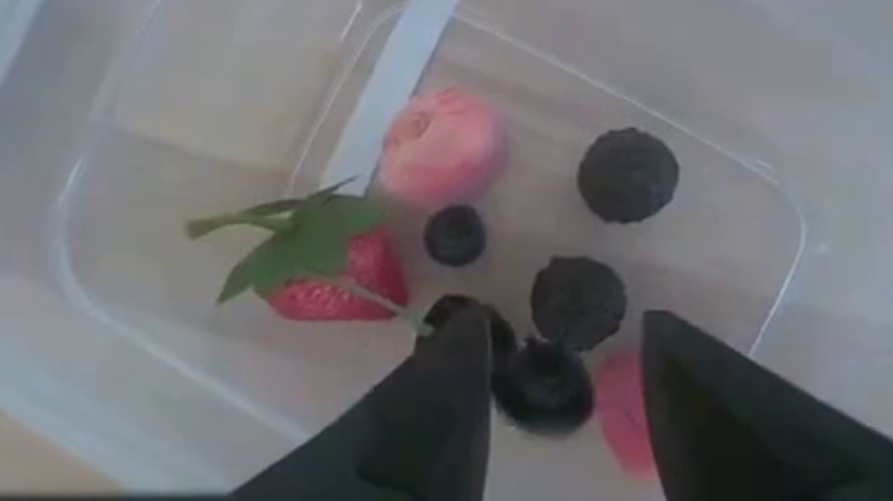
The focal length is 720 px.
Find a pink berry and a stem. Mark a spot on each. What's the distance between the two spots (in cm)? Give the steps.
Pink berry: pixel (443, 143), depth ~ 15.7 cm
Stem: pixel (342, 282), depth ~ 15.6 cm
Offset across the image ~ 3.7 cm
Depth offset = 15.7 - 15.6 = 0.1 cm
Distance = sqrt(offset across the image**2 + depth offset**2) = sqrt(3.7**2 + 0.1**2) = 3.7 cm
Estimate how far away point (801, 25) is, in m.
0.178
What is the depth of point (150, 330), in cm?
19.2
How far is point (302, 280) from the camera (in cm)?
15.9
